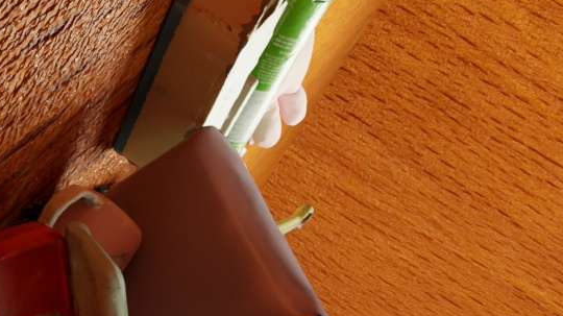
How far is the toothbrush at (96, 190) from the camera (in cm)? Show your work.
Opposite edges: (20, 215), (108, 184)
Real size parallel to the image plane ≈ 7.0 cm
Size in pixels = √((108 − 20)² + (215 − 184)²) = 93 px
Focal length ≈ 960 px
Distance from the camera = focal length × real size / size in pixels = 960 × 7.0 / 93 = 72.3 cm
